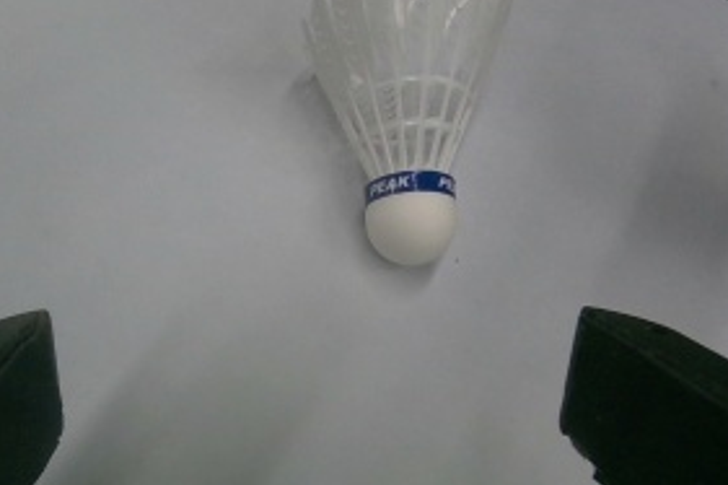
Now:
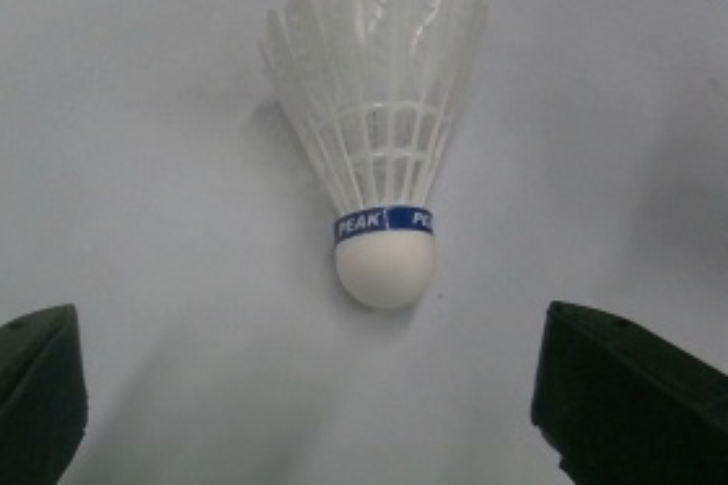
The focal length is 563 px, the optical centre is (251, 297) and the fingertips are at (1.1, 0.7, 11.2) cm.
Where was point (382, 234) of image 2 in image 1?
[410, 195]
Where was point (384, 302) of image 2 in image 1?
[408, 259]
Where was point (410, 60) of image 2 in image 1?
[443, 39]
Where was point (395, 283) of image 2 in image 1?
[419, 242]
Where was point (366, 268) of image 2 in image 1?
[393, 227]
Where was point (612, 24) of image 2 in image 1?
[622, 23]
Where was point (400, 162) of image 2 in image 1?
[429, 131]
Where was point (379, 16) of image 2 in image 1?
out of view
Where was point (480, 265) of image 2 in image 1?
[494, 236]
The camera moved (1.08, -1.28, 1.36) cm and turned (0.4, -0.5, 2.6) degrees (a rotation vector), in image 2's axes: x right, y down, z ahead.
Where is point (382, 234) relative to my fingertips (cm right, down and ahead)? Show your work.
In image 1: (410, 195)
Lens distortion: small
With the camera's turn undone = (410, 195) rotated by (-0.4, 0.5, -2.6) degrees = (410, 192)
Shift in y = 192 - 234 = -42 px
Pixels from centre = 192 - 297 = -105 px
Depth = (focal length * move down - pixels from centre * move ahead) / shift = (563 * (-1.28) - (-105) * 1.36) / (-42) = (-720.64 - (-142.8)) / (-42) = -577.84 / (-42) = 13.8 cm
Right of the camera = (x - centre x) * depth / focal length = (382 - 251) * 13.8 / 563 = 3.2 cm
Down from the camera = (y - centre y) * depth / focal length = (234 - 297) * 13.8 / 563 = -1.5 cm
Offset = (right, down, depth) - fingertips = (3.2, -1.5, 13.8) - (1.1, 0.7, 11.2) = (2.1, -2.2, 2.6) cm
Between the fingers? no
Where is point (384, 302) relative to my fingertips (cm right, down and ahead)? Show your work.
In image 1: (408, 259)
Lens distortion: small
With the camera's turn undone = (408, 259) rotated by (-0.4, 0.5, -2.6) degrees = (411, 256)
Shift in y = 256 - 302 = -46 px
Pixels from centre = 256 - 297 = -41 px
Depth = (focal length * move down - pixels from centre * move ahead) / shift = (563 * (-1.28) - (-41) * 1.36) / (-46) = (-720.64 - (-55.76)) / (-46) = -664.88 / (-46) = 14.5 cm
Right of the camera = (x - centre x) * depth / focal length = (384 - 251) * 14.5 / 563 = 3.4 cm
Down from the camera = (y - centre y) * depth / focal length = (302 - 297) * 14.5 / 563 = 0.1 cm
Offset = (right, down, depth) - fingertips = (3.4, 0.1, 14.5) - (1.1, 0.7, 11.2) = (2.3, -0.6, 3.3) cm
Between the fingers? no
